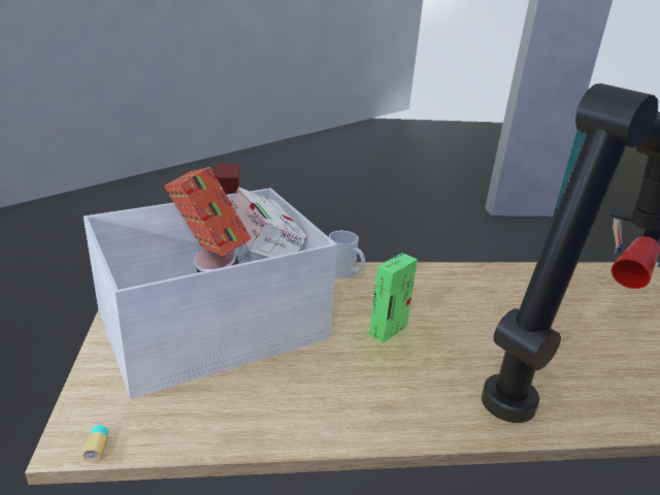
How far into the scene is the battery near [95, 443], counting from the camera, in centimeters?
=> about 84.1 cm
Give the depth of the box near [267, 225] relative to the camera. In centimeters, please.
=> about 105.5 cm
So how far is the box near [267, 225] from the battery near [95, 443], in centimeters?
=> about 46.7 cm
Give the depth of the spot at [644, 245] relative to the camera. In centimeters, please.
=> about 108.3 cm
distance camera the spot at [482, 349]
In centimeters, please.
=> about 114.8 cm
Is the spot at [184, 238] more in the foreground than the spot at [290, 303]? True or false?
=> false
